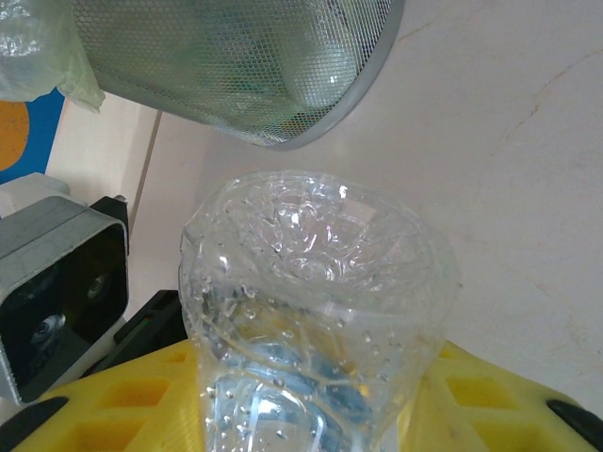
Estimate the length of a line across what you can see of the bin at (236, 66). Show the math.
Actual size ≈ 19.5 cm
Edge pixels: (96, 75), (376, 75)
Size in the image = 376 - 96 = 280 px
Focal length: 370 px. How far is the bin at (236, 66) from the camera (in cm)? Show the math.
Depth = focal length * actual size / size in the image = 370 * 19.5 / 280 = 25.8 cm
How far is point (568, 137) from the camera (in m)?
0.188
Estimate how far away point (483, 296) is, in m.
0.202
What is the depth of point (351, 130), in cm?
29.7
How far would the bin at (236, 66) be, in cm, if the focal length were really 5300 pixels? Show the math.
Depth = focal length * actual size / size in the image = 5300 * 19.5 / 280 = 369.1 cm
